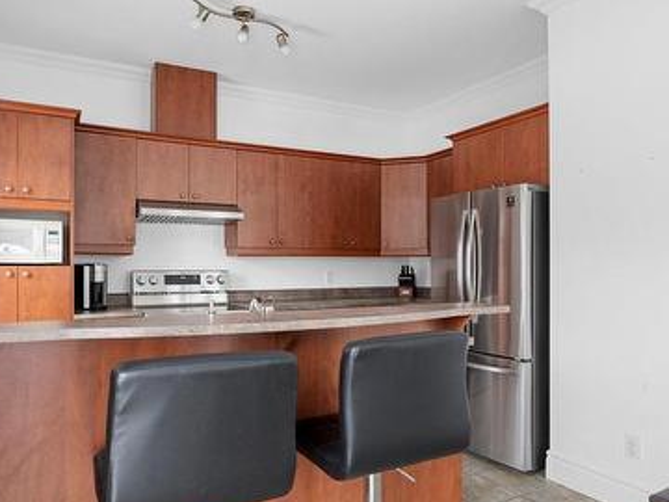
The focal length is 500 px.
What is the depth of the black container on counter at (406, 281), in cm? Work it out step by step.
Edges: (407, 264), (406, 297)
Actual span ≈ 32.6 cm
Span in pixels = √((407 − 406)² + (297 − 264)²) = 33 px
Depth = focal length × actual span ÷ span in pixels = 500 × 32.6 ÷ 33 = 493.9 cm
